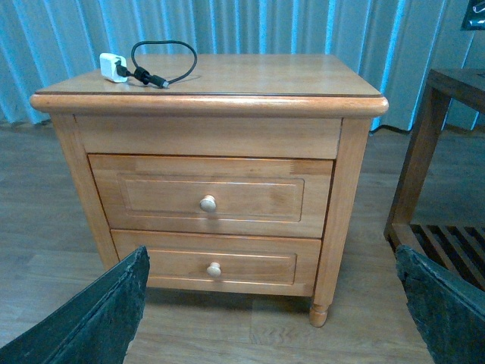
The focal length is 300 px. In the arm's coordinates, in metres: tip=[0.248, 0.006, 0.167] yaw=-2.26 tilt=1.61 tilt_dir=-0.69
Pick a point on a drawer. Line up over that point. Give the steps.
Drawer: pixel (208, 196)
Spot straight below the gripper: below the picture
Offset right in the picture ≈ -0.069 m
Offset up in the picture ≈ 0.333 m
Picture right, in the arm's axes = (cos(yaw), sin(yaw)) = (cos(-2.26), sin(-2.26)) = (-0.636, -0.772)
Picture up, in the arm's axes = (-sin(yaw), cos(yaw)) = (0.772, -0.636)
Move = offset right * picture right + offset up * picture up = -0.069 * (-0.636, -0.772) + 0.333 * (0.772, -0.636) = (0.301, -0.159) m
Target = tip + move = (0.248, 0.006) + (0.301, -0.159) = (0.549, -0.153) m
Distance to move = sqrt(0.301^2 + (-0.159)^2) = 0.340 m
Lined up already (within 0.02 m)? 0.340 >= 0.02, so no
